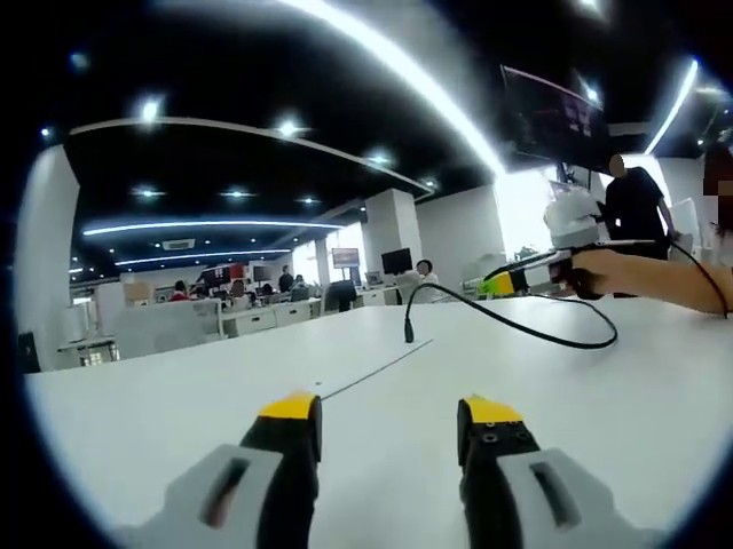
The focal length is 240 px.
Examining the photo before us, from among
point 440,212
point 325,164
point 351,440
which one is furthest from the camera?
point 440,212

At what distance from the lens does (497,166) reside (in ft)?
11.859

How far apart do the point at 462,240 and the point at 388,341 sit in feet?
16.640

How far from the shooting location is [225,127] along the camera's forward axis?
171.7 centimetres

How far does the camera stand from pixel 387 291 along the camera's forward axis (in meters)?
3.479

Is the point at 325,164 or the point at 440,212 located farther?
the point at 440,212

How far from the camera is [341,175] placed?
13.399 ft

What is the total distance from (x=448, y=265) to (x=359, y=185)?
2653 mm

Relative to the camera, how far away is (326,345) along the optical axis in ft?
1.642

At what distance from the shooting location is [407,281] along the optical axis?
2.743m

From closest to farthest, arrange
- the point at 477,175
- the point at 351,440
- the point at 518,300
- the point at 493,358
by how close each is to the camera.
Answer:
the point at 351,440
the point at 493,358
the point at 518,300
the point at 477,175

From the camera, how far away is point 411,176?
4351mm

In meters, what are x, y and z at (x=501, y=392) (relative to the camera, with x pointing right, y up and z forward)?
(0.116, -0.110, 0.201)

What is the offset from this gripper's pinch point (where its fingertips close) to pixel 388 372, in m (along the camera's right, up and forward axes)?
(0.010, -0.073, 0.192)

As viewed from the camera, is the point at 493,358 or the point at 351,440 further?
the point at 493,358

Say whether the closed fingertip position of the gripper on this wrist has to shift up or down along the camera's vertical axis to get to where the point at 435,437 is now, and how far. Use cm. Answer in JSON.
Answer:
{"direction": "down", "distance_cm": 7.1}

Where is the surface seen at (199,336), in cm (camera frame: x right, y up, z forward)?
(-78.0, -23.2, 78.7)

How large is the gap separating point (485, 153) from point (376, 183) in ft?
7.436

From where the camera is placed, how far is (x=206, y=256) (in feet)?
17.010

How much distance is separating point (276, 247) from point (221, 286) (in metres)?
2.056

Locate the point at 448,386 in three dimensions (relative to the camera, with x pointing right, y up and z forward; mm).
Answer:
(72, -116, 245)

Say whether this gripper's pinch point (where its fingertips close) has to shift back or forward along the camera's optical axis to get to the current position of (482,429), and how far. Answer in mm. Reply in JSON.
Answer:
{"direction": "back", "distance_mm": 47}

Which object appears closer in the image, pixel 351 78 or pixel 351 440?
pixel 351 440

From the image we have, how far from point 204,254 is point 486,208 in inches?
272.29

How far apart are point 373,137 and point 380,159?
59.0 cm

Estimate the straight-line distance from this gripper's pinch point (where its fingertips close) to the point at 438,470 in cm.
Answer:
8.2

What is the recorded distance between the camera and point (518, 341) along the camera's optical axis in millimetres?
332
